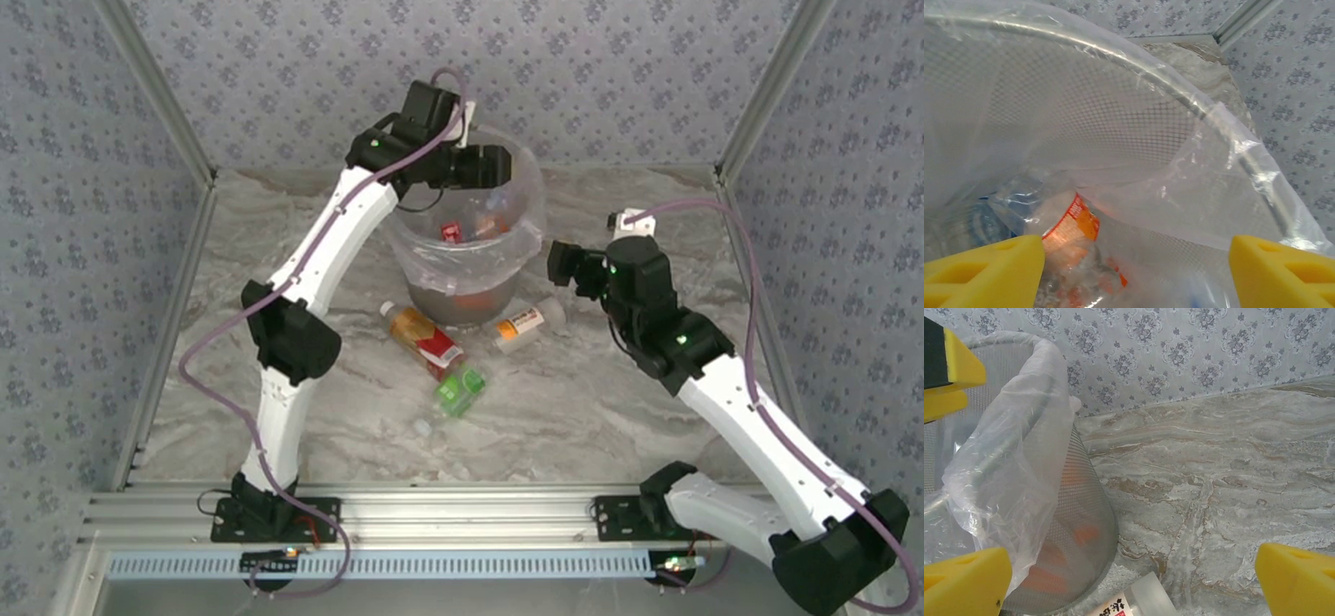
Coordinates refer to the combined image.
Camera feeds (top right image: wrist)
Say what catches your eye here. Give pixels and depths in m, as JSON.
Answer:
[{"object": "orange-labelled bottle", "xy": [1069, 226], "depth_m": 0.211}]

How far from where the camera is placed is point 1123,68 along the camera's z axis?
4.21 inches

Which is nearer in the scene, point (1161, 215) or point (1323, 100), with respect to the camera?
point (1161, 215)

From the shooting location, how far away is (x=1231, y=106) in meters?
0.57

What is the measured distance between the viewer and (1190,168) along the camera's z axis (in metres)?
0.13

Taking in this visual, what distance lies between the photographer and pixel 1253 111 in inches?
25.83

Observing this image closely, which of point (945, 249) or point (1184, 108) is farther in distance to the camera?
point (945, 249)

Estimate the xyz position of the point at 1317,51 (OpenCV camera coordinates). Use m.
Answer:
(0.377, -0.210, 0.506)

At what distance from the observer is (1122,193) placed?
173 millimetres

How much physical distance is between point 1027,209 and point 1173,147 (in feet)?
0.45

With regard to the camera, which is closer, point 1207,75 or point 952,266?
point 952,266

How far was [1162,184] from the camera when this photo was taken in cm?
14.2

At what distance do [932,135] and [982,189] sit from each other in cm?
9.0

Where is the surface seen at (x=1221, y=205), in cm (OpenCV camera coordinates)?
(4.4, 2.5, 12.6)

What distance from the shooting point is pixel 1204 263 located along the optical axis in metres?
0.15

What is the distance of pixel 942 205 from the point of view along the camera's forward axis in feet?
0.60

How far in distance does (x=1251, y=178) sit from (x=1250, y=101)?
616 millimetres
